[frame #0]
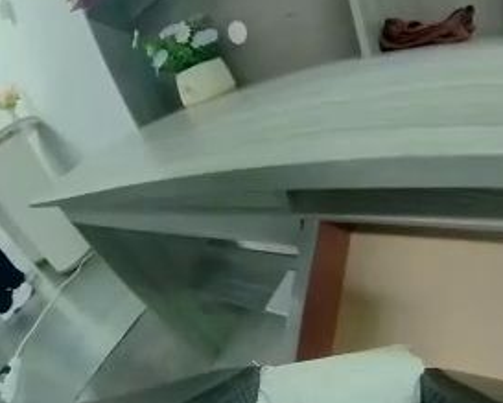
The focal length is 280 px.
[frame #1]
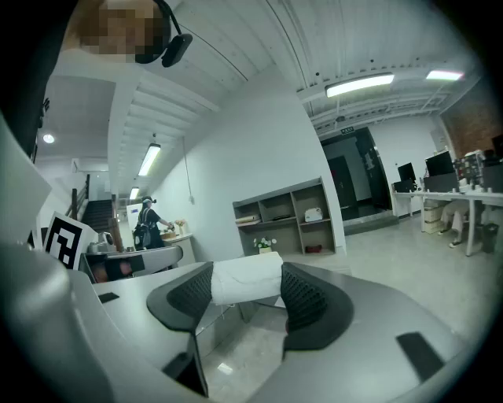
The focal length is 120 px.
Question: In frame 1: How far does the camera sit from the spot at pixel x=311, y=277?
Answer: Around 71mm.

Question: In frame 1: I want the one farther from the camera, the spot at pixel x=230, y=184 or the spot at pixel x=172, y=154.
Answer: Farther: the spot at pixel x=172, y=154

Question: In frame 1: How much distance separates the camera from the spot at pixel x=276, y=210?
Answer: Depth: 1075mm.

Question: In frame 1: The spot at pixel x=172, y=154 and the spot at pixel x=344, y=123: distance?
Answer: Around 3890mm, point to point.

